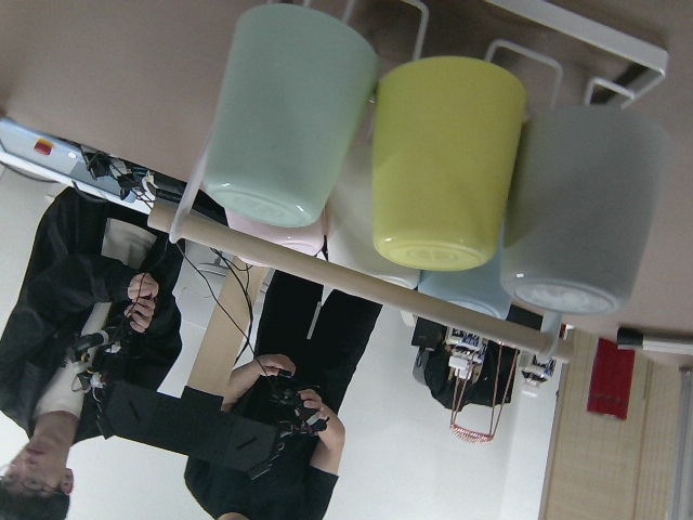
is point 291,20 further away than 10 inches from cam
no
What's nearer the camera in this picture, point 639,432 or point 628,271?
point 628,271
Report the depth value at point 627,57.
11 inches
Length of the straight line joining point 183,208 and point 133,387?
42 inches
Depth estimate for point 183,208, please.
11 inches
